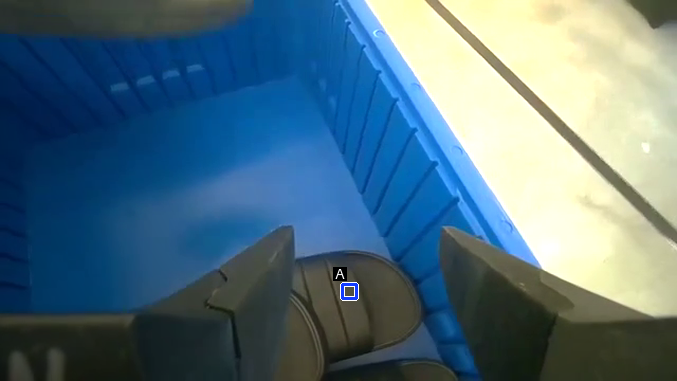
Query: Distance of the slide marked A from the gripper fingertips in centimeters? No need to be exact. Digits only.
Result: 24
